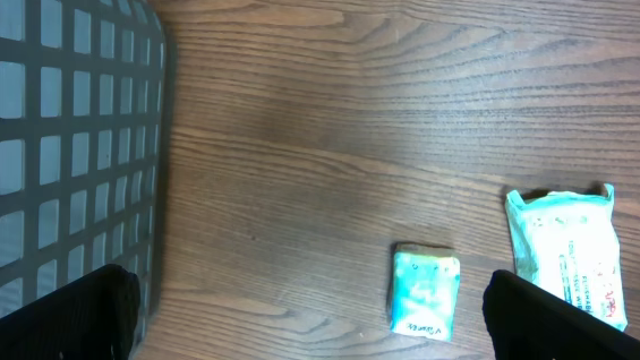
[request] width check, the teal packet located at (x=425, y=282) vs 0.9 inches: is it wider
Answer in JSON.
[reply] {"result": true}
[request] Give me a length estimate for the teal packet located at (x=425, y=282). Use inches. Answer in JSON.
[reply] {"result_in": 3.0}
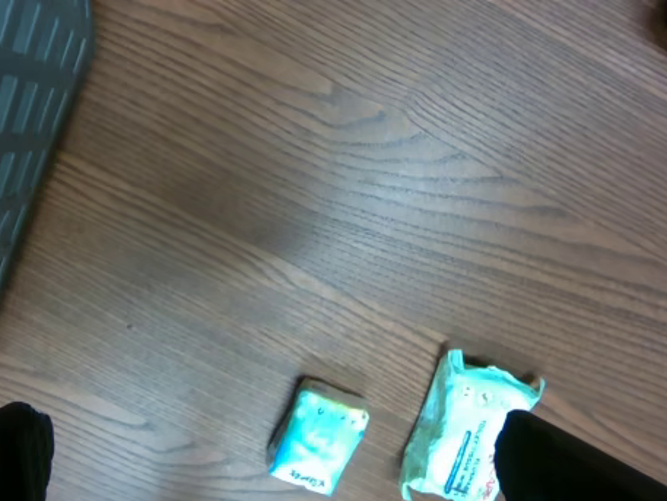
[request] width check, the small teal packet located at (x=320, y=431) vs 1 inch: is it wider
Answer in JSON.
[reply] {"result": true}
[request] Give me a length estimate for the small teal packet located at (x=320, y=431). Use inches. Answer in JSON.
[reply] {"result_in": 3.0}
